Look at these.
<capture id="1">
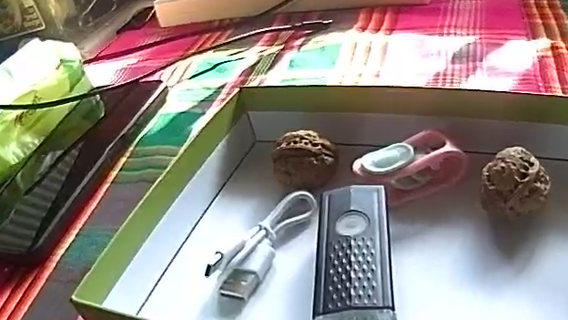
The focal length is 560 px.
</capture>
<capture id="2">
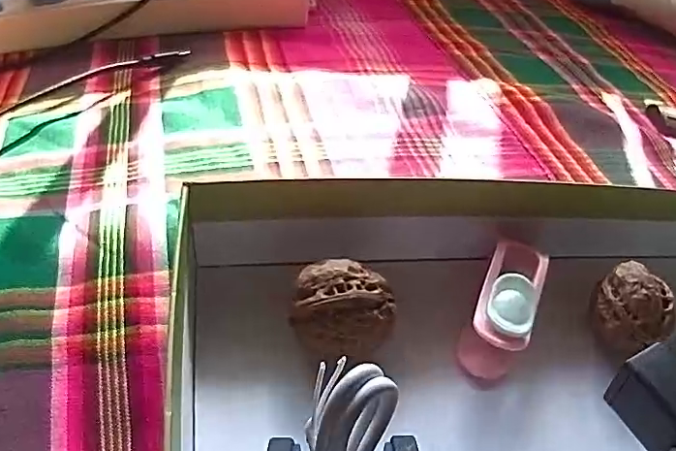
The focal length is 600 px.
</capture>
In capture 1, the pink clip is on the right.
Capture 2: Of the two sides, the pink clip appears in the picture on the right.
